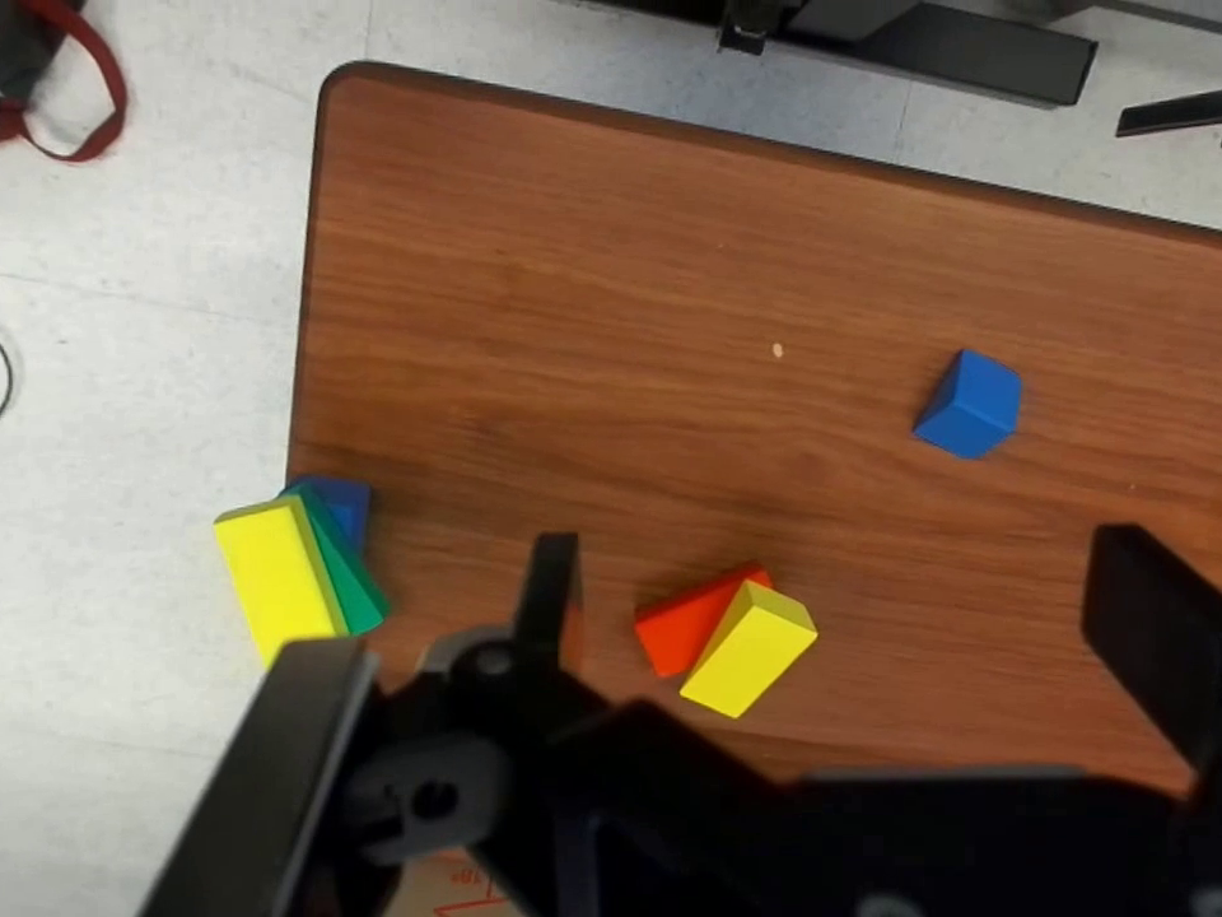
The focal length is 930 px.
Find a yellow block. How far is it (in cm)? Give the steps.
Location: (761, 638)
Opposite edges: (714, 633), (781, 672)
Size in pixels = √((781 − 714)² + (672 − 633)²) = 78 px
Real size ≈ 3.2 cm
Distance from the camera = focal length × real size ÷ size in pixels = 930 × 3.2 ÷ 78 = 38.2 cm
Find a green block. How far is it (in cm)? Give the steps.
Location: (359, 596)
Opposite edges: (313, 488), (372, 628)
Size in pixels = √((372 − 313)² + (628 − 488)²) = 152 px
Real size ≈ 5.7 cm
Distance from the camera = focal length × real size ÷ size in pixels = 930 × 5.7 ÷ 152 = 34.9 cm
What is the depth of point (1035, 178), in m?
1.085
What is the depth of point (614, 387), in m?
0.378
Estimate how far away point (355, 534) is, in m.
0.369
